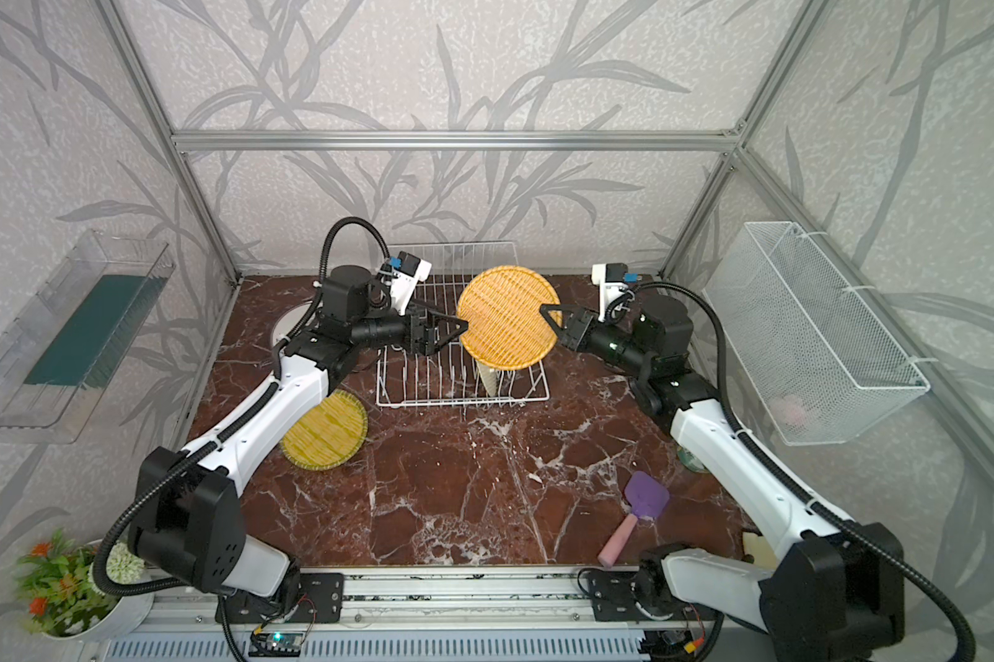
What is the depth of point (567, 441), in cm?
93.5
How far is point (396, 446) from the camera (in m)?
0.926
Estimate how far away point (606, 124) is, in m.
0.969
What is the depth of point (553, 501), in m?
0.860
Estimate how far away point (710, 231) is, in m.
1.107
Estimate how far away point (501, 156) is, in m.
1.025
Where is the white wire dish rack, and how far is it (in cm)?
(455, 381), 102.8 cm
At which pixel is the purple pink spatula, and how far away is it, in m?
(644, 496), 0.856 m
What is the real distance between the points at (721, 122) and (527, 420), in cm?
74.5
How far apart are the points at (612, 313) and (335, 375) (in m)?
0.412
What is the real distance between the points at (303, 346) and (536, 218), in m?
0.758
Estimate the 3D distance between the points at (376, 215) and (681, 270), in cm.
82.3
